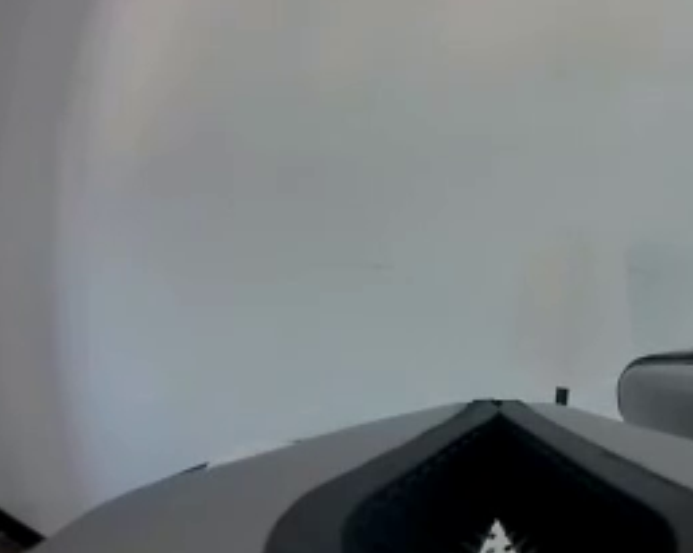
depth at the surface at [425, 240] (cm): 67
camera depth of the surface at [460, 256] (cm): 66
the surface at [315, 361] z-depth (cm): 76
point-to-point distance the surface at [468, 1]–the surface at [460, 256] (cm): 46
